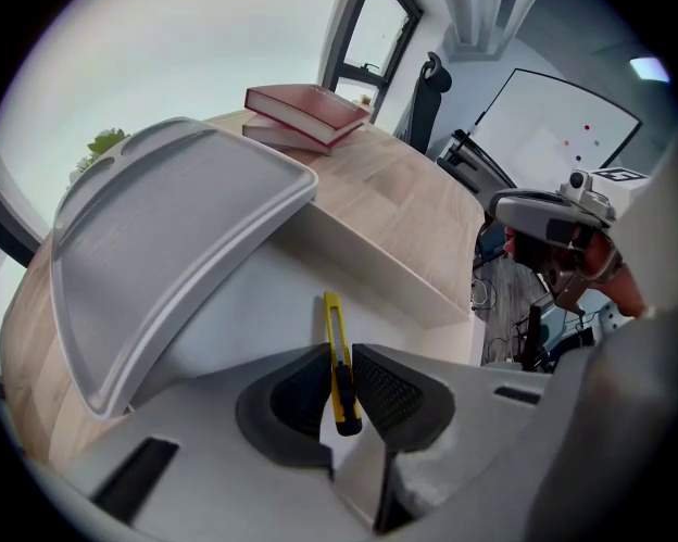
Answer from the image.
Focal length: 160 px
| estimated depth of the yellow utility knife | 115 millimetres |
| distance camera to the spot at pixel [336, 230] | 118 millimetres |
